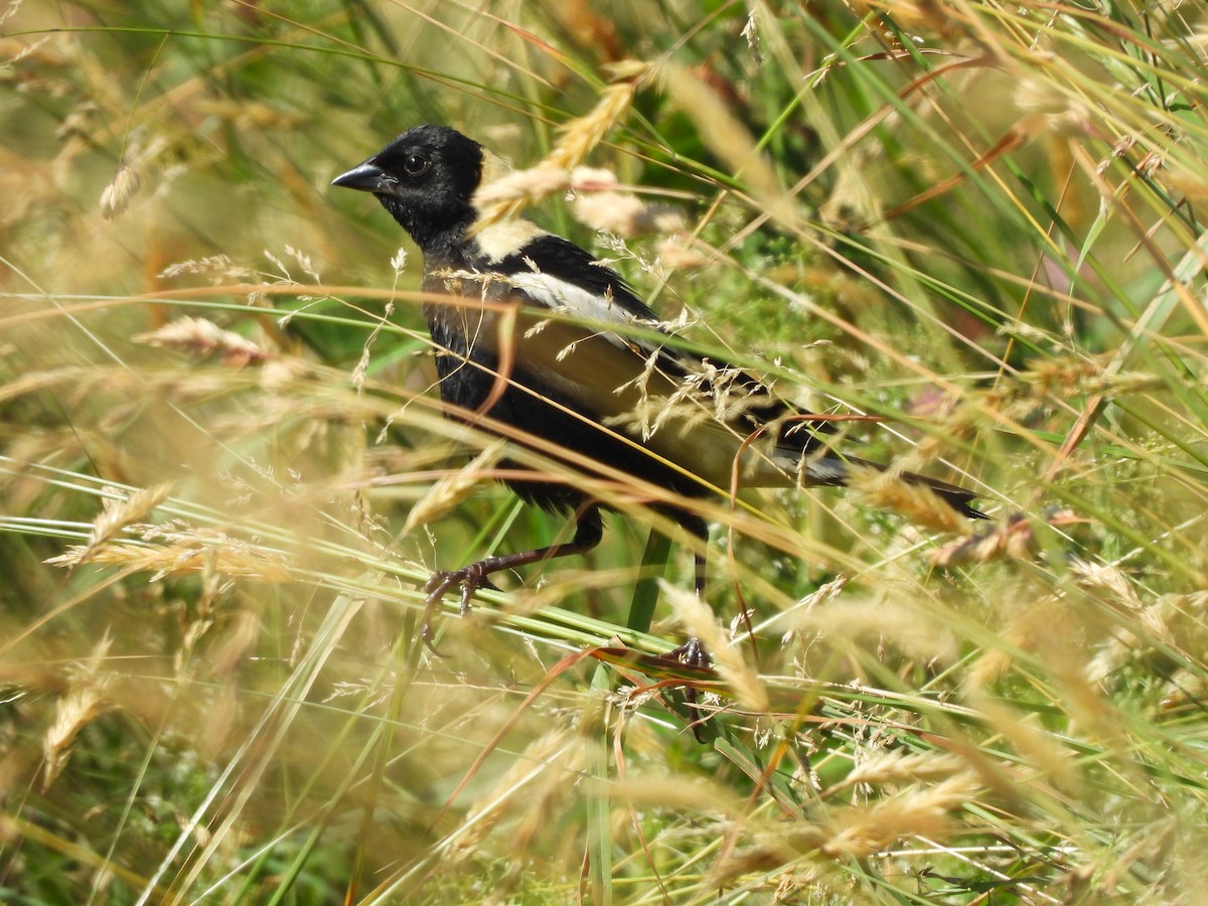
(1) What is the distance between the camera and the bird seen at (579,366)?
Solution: 38 centimeters
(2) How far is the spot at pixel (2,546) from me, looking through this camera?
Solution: 37 centimeters
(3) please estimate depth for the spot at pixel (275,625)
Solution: 34 centimeters
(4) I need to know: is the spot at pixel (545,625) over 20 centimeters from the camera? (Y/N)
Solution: Y
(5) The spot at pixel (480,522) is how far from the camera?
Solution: 41 centimeters
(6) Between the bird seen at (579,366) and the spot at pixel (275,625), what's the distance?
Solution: 9 centimeters
